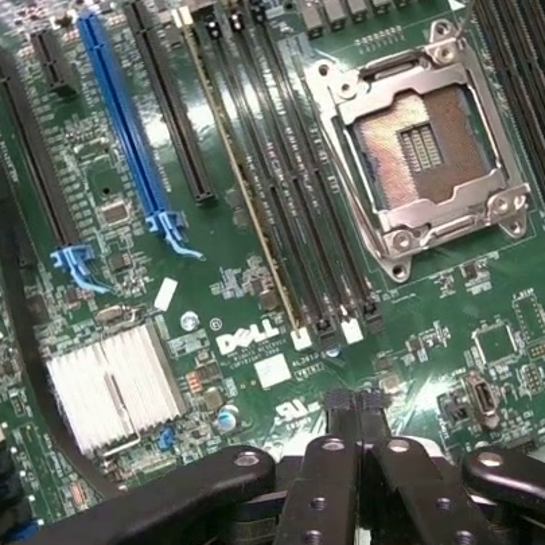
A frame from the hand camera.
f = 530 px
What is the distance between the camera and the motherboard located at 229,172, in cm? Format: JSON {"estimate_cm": 23.2}
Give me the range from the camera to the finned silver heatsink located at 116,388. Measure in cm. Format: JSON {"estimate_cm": 22.0}
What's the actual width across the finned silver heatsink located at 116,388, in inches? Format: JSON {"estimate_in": 1.8}
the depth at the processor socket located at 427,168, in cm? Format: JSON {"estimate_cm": 23.4}
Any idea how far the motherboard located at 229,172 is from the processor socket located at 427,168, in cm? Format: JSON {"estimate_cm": 8.7}
